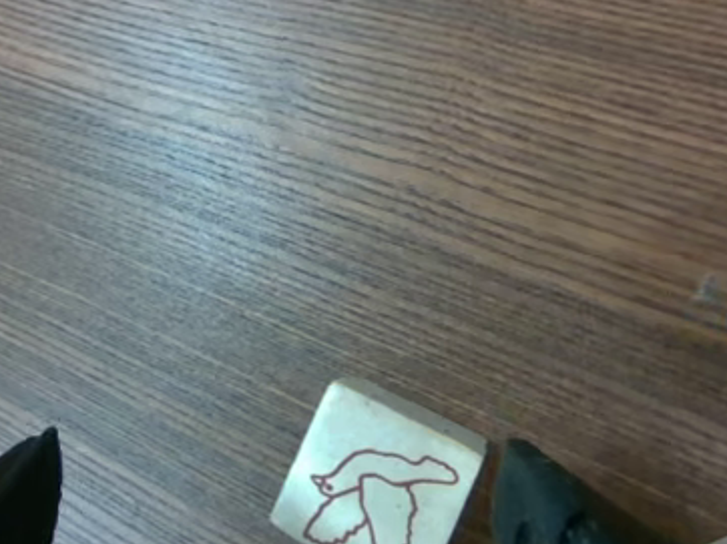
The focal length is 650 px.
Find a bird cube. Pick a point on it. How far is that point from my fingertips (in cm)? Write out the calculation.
Where the fingertips would meet: pixel (275, 470), depth ≈ 9.5 cm
Bird cube: pixel (388, 462), depth ≈ 11.6 cm
Forward = object depth − fingertip depth = 11.6 − 9.5 = 2.1 cm
Right of the fingertips ≈ 2.0 cm
Down from the fingertips ≈ 0.7 cm
Distance = √(forward² + right² + down²) = √(2.1² + 2.0² + 0.7²) = 3.0 cm
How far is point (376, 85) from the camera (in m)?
0.164
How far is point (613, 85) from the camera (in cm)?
14.5
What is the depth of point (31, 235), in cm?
19.0
